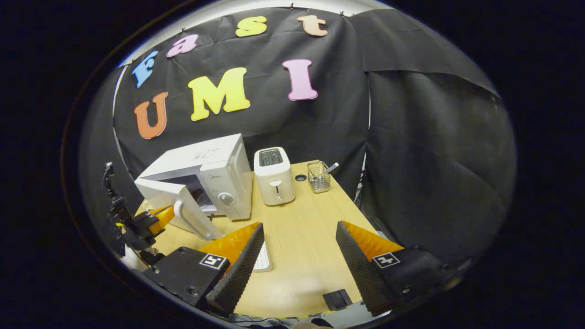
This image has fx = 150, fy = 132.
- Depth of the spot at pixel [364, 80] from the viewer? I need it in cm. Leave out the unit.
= 70.5
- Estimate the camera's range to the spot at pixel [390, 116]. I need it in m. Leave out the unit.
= 0.639
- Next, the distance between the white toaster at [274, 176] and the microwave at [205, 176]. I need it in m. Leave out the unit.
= 0.216
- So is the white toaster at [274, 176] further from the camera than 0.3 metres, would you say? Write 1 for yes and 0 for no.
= 1
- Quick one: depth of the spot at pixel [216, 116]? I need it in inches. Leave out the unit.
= 27.9
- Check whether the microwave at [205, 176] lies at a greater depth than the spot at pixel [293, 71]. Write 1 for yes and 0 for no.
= 0
